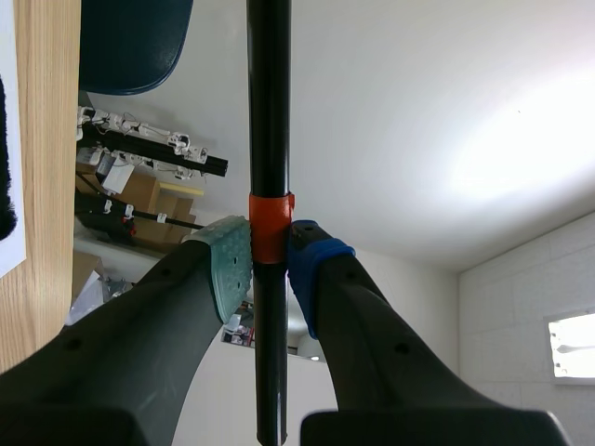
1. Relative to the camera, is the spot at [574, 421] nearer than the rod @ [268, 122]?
no
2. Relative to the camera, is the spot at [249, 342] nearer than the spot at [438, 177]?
no
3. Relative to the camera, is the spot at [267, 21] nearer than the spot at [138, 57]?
yes
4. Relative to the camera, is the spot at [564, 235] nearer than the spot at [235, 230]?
no
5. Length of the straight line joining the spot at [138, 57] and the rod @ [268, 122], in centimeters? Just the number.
40.9
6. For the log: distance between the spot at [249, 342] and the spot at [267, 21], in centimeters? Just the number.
246.7
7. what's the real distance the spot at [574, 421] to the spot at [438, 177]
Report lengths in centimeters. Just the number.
123.3
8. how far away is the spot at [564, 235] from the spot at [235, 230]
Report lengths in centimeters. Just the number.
226.3
